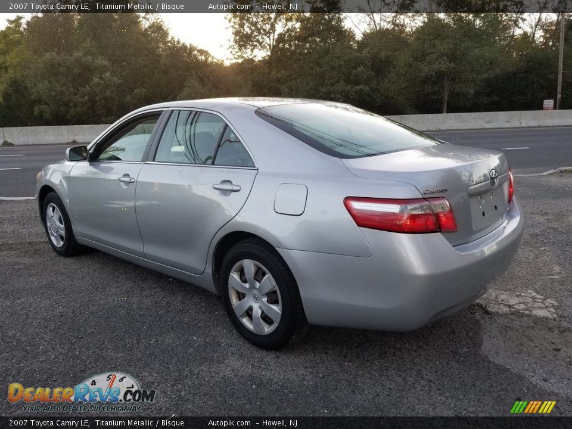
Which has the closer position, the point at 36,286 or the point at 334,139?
the point at 334,139

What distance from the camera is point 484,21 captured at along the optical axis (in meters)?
34.2

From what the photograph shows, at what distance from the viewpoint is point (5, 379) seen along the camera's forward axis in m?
2.78

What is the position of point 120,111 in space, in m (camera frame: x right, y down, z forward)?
(-12.14, -7.57, 36.09)

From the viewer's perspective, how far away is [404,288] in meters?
2.45

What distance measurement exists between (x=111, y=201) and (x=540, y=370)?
328 cm

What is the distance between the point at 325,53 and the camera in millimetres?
32812

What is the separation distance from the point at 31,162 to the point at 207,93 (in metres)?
24.7

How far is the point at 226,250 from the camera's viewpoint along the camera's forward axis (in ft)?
10.5

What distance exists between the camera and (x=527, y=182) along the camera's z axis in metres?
7.96

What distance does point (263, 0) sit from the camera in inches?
1400

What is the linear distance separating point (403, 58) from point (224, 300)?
3258 centimetres

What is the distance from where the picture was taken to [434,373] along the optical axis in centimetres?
276

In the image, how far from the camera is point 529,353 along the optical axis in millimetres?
2924

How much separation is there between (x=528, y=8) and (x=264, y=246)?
158 feet

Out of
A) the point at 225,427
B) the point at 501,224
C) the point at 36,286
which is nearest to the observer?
the point at 225,427

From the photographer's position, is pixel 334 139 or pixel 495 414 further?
pixel 334 139

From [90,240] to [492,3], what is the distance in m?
42.8

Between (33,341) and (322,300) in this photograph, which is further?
(33,341)

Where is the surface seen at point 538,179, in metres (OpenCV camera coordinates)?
(4.22, -0.59, 8.22)

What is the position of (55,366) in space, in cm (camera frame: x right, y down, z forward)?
(-137, 90, 292)

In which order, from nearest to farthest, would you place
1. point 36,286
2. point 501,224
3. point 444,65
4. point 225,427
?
point 225,427, point 501,224, point 36,286, point 444,65

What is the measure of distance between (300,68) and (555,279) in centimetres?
3278
